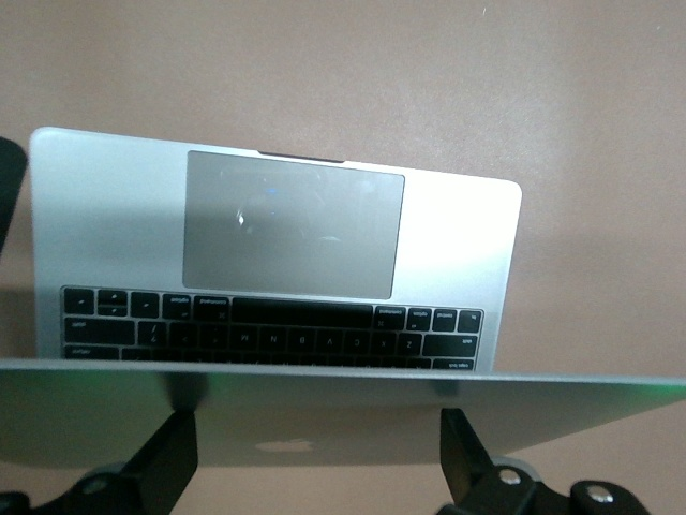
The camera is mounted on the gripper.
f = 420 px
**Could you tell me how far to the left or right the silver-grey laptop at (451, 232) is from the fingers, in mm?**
I'd say 82 mm right.

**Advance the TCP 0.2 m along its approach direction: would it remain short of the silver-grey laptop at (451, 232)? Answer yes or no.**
no

